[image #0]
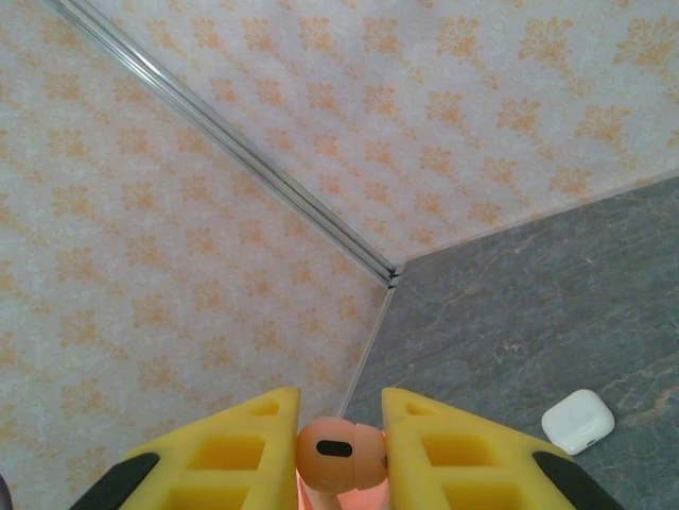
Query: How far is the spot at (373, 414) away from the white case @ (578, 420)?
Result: 31.6 cm
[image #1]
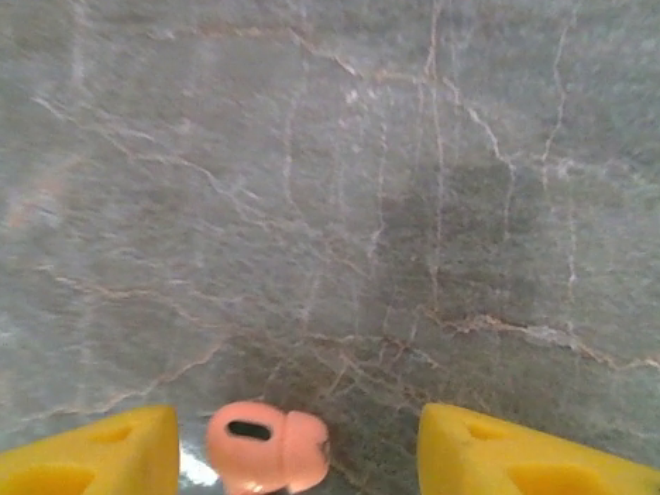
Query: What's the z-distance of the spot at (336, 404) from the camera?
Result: 10.5 cm
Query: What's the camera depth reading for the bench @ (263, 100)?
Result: 10.5 cm
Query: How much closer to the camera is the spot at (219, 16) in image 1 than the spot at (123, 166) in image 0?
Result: 55.9 cm
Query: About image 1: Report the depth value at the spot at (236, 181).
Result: 10.7 cm
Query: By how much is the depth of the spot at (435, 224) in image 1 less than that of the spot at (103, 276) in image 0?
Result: 51.3 cm
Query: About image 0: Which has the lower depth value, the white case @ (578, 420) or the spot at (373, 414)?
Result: The white case @ (578, 420)
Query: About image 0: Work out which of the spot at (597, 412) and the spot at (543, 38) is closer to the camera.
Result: The spot at (597, 412)
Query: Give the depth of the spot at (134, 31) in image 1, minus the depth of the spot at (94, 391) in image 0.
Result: -46.3 cm
